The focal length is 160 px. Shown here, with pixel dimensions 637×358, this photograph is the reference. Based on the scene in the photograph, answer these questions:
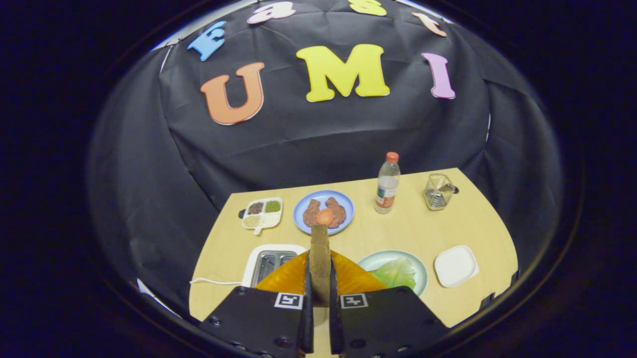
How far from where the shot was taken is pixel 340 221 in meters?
0.484

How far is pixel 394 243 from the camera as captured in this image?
1.308 ft

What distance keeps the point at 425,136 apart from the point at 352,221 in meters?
0.611

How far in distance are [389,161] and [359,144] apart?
0.335 m

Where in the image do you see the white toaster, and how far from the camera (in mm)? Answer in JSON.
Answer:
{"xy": [271, 262], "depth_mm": 258}

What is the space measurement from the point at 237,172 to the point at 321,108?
550mm

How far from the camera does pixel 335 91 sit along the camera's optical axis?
55.3 cm

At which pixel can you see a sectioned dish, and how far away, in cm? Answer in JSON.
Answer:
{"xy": [263, 213], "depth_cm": 54.6}

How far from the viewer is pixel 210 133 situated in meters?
0.607

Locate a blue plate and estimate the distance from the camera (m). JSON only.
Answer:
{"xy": [347, 201], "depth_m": 0.550}

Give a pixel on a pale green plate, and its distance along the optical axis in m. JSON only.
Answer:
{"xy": [371, 260], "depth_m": 0.350}

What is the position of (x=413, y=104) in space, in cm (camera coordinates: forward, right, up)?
(55.8, 41.1, 40.2)

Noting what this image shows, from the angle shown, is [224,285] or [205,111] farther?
[205,111]

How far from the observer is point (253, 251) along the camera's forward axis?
0.262 m

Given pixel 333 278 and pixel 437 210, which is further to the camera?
pixel 437 210

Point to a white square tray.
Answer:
(456, 265)

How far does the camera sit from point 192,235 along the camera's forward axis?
0.645 metres

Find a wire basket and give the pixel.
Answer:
(438,191)

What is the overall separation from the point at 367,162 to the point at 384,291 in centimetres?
73.7

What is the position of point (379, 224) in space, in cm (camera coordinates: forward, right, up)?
(47.2, 17.8, -15.6)

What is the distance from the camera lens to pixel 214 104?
526 mm

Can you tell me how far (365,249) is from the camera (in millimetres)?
401

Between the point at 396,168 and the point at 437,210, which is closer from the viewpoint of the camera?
the point at 396,168
